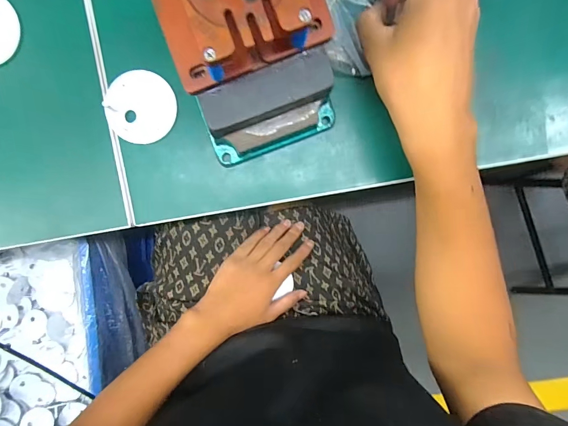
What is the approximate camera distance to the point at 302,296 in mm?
457

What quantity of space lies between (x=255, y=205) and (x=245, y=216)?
12.9 centimetres

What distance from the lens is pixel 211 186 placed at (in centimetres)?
31.9

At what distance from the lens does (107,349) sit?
1.628 feet

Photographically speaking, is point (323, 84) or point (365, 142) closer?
point (323, 84)

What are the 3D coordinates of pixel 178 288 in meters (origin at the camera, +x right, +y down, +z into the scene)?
(-0.144, 0.102, 0.444)

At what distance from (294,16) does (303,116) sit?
85 mm

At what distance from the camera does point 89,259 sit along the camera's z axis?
47.4cm

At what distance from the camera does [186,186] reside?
31.7cm

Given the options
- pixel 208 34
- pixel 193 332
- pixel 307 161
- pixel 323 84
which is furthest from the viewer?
pixel 193 332

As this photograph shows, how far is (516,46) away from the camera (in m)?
0.334

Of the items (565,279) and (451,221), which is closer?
(451,221)

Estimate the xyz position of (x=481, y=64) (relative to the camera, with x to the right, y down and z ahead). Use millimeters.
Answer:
(170, -129, 334)

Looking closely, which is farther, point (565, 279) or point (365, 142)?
point (565, 279)

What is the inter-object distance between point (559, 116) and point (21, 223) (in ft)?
1.613

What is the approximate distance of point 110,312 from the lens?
0.515 metres

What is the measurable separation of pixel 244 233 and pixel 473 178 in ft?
0.875

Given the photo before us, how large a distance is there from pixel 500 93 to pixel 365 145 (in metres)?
0.124

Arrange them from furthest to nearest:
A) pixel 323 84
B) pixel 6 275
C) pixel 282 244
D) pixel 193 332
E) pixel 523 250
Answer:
pixel 523 250 > pixel 6 275 > pixel 282 244 > pixel 193 332 > pixel 323 84

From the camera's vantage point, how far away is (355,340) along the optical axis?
0.398 m

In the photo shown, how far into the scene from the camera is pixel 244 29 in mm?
214

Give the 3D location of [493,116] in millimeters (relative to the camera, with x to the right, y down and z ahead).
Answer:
(182, -84, 334)

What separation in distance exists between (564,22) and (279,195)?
0.282m
